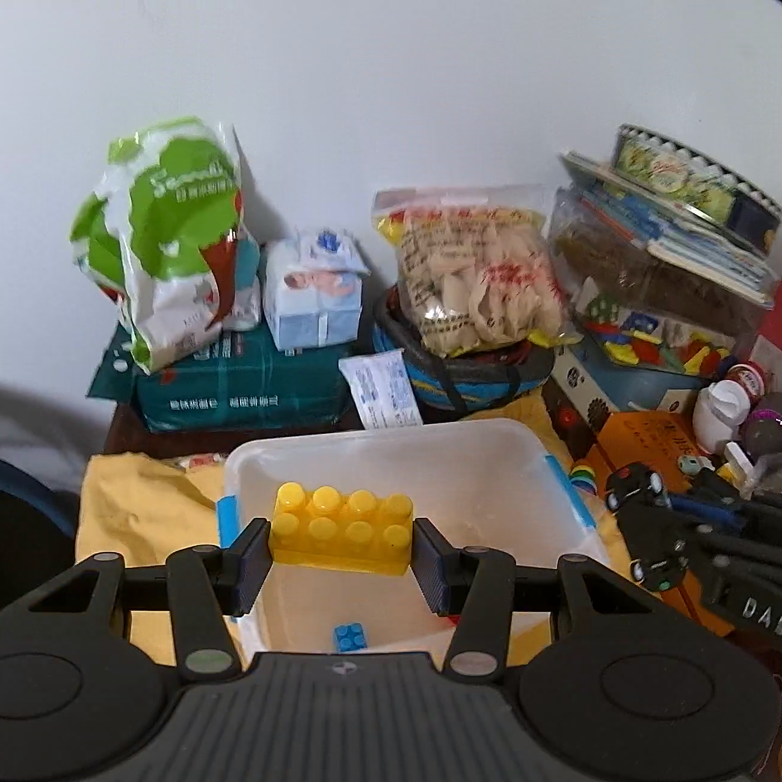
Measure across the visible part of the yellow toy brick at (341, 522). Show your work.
Actual size ≈ 2.6 cm
Edges: (336, 570), (345, 493)
Size in pixels = √((345 - 336)² + (570 - 493)²) = 78 px
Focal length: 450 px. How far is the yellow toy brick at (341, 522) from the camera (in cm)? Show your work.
Depth = focal length × actual size / size in pixels = 450 × 2.6 / 78 = 15.0 cm
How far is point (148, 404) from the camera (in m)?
0.530
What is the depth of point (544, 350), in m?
0.575
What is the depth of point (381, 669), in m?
0.060
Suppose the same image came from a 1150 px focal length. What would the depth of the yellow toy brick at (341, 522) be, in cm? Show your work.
Depth = focal length × actual size / size in pixels = 1150 × 2.6 / 78 = 38.3 cm
